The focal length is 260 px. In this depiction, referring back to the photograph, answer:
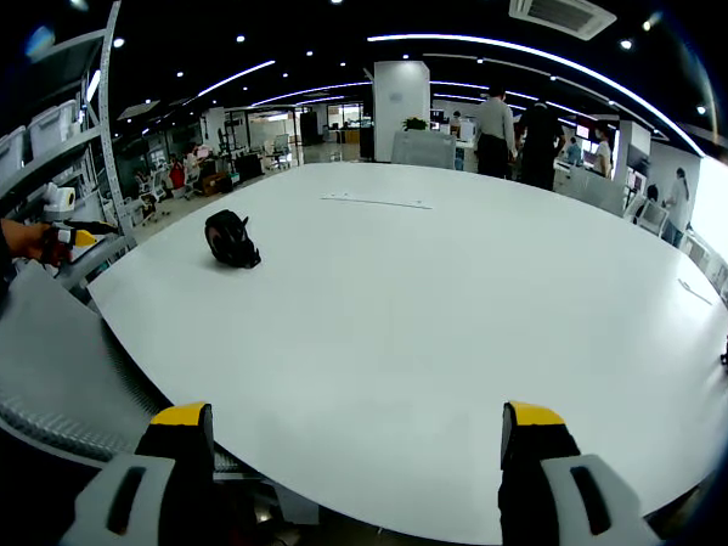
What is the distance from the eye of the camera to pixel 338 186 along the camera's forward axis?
790mm

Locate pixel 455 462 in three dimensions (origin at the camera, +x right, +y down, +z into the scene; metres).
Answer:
(0.067, 0.136, 0.140)

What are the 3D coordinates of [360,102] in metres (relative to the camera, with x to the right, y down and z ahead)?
(-0.077, -4.205, 5.321)

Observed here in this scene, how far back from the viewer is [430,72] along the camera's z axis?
182.19 inches

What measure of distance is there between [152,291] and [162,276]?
0.05m

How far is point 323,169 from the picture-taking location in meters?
1.08

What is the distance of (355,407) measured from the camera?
187 mm

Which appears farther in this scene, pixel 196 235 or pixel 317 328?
pixel 196 235

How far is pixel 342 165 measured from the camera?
115.3 centimetres

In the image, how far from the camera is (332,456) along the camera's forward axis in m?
0.15

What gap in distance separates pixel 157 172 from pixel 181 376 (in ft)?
19.27

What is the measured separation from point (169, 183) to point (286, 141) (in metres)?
2.85

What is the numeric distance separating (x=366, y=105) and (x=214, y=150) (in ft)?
12.00

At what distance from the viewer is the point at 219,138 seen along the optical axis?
4818 millimetres

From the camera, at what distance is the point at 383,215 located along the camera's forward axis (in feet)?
1.80

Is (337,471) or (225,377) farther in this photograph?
(225,377)

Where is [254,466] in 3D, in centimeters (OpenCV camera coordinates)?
(-8.2, 14.3, 13.8)

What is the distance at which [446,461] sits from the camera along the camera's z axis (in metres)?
0.14

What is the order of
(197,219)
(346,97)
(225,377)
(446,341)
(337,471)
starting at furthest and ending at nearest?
(346,97), (197,219), (446,341), (225,377), (337,471)

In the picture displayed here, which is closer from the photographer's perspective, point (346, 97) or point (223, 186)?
point (223, 186)

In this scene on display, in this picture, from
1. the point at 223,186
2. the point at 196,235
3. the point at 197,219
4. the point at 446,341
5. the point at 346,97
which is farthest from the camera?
the point at 346,97

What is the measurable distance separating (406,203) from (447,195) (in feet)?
0.56

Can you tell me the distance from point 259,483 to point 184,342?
193 millimetres
